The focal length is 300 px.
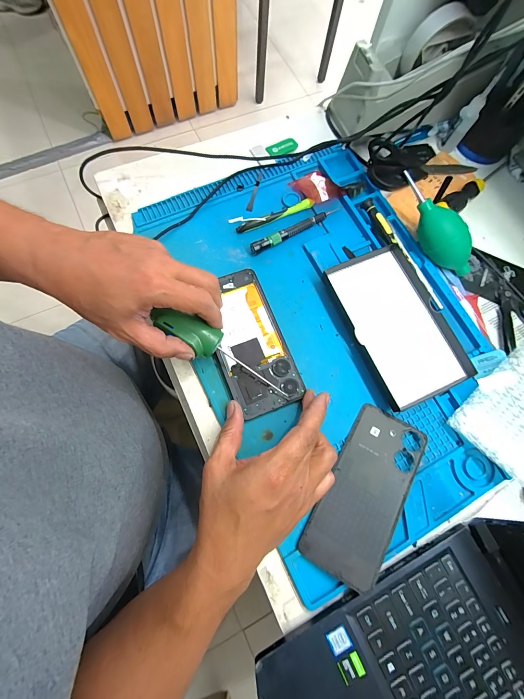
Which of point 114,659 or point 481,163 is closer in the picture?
point 114,659

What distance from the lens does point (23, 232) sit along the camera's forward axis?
24.2 cm

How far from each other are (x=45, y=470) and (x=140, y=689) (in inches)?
7.63

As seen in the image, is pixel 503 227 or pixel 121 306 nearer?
pixel 121 306

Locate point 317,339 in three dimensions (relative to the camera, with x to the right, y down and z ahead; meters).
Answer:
(0.064, -0.012, 0.352)

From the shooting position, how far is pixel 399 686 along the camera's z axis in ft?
0.847

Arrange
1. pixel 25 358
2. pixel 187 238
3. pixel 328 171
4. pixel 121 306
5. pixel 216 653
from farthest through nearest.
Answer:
pixel 216 653
pixel 328 171
pixel 187 238
pixel 25 358
pixel 121 306

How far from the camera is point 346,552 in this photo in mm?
284

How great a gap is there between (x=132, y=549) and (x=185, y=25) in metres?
1.653

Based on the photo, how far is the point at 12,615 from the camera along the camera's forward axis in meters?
0.180

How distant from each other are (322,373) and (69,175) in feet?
5.296

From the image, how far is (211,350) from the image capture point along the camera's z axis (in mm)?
304

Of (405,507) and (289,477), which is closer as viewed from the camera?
(289,477)

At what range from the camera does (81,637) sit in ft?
0.725

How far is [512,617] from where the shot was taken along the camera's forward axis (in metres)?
0.277

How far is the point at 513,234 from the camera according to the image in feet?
1.378

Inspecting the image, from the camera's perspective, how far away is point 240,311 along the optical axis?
349 millimetres

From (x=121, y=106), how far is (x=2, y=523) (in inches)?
68.21

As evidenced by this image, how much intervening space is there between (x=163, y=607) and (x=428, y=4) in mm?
723

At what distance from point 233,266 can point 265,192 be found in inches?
4.74

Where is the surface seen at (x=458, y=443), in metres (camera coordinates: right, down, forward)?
(0.216, 0.103, 0.331)

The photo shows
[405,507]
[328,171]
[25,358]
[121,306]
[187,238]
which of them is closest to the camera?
[121,306]

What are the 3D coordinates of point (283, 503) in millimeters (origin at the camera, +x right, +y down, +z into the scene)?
(18, 127, 249)
